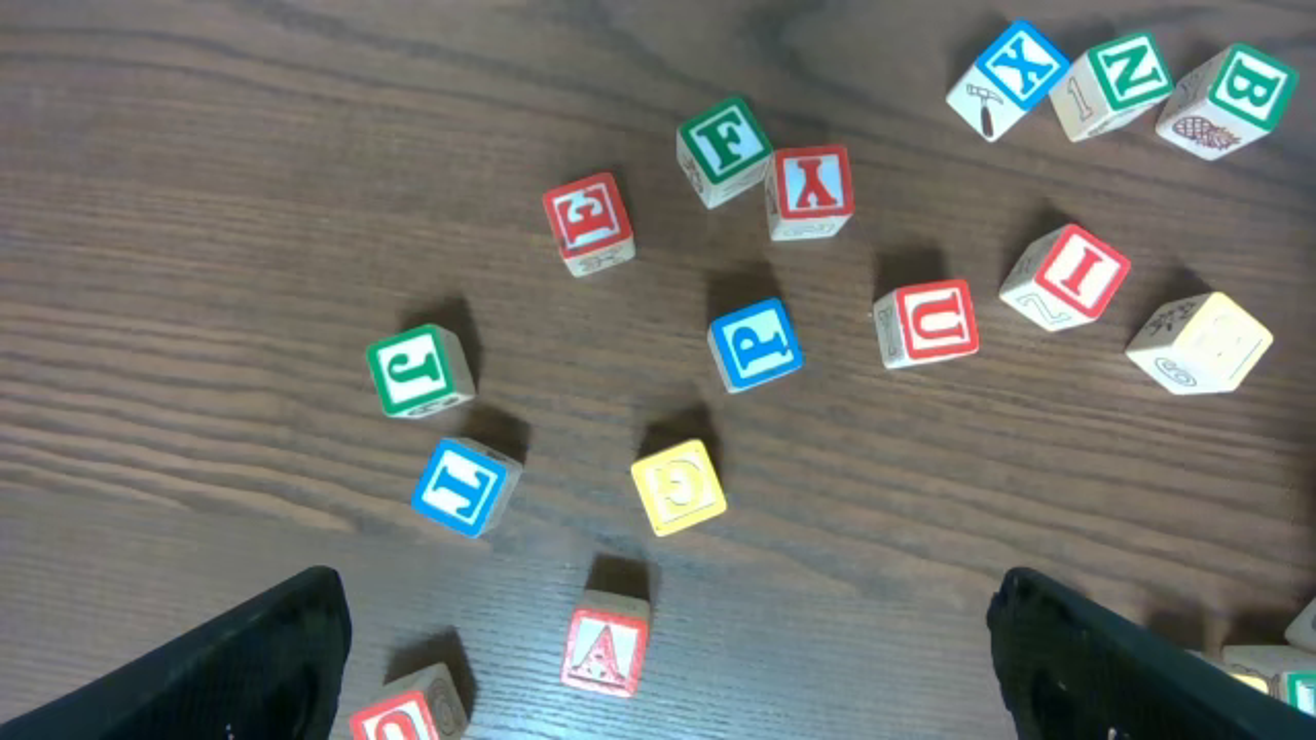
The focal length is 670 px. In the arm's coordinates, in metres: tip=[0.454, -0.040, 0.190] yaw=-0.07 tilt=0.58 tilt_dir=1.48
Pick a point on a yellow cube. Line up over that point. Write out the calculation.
Yellow cube: at (673, 473)
Spot straight below the gripper: (653, 508)
Error right in the image ≈ 0.008 m
Error up in the image ≈ 0.014 m
Image right, in the arm's axes = (cos(yaw), sin(yaw)) = (cos(-0.07), sin(-0.07)) = (0.998, -0.070)
Image up, in the arm's axes = (-sin(yaw), cos(yaw)) = (0.070, 0.998)
Move = error right · image right + error up · image up = 0.008 · (0.998, -0.070) + 0.014 · (0.070, 0.998) = (0.009, 0.013) m
New position = tip + move = (0.454, -0.040) + (0.009, 0.013) = (0.463, -0.027) m
Distance to move = √(0.009² + 0.013²) = 0.016 m
Already lined up (within 0.02 m)? 0.016 < 0.02, so yes
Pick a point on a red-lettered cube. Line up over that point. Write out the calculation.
Red-lettered cube: at (582, 204)
Spot straight below the gripper: (653, 508)
Error right in the image ≈ -0.030 m
Error up in the image ≈ 0.122 m
Image right, in the arm's axes = (cos(yaw), sin(yaw)) = (cos(-0.07), sin(-0.07)) = (0.998, -0.070)
Image up, in the arm's axes = (-sin(yaw), cos(yaw)) = (0.070, 0.998)
Move = error right · image right + error up · image up = -0.030 · (0.998, -0.070) + 0.122 · (0.070, 0.998) = (-0.021, 0.124) m
New position = tip + move = (0.454, -0.040) + (-0.021, 0.124) = (0.433, 0.084) m
Distance to move = √((-0.021)² + 0.124²) = 0.126 m
Already lined up (within 0.02 m)? 0.126 ≥ 0.02, so no
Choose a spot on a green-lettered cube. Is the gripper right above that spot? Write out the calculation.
Green-lettered cube: at (418, 358)
Spot straight below the gripper: (653, 508)
Error right in the image ≈ -0.094 m
Error up in the image ≈ 0.058 m
Image right, in the arm's axes = (cos(yaw), sin(yaw)) = (cos(-0.07), sin(-0.07)) = (0.998, -0.070)
Image up, in the arm's axes = (-sin(yaw), cos(yaw)) = (0.070, 0.998)
Move = error right · image right + error up · image up = -0.094 · (0.998, -0.070) + 0.058 · (0.070, 0.998) = (-0.090, 0.064) m
New position = tip + move = (0.454, -0.040) + (-0.090, 0.064) = (0.364, 0.024) m
Distance to move = √((-0.090)² + 0.064²) = 0.110 m
Lined up (within 0.02 m)? 0.110 ≥ 0.02, so no
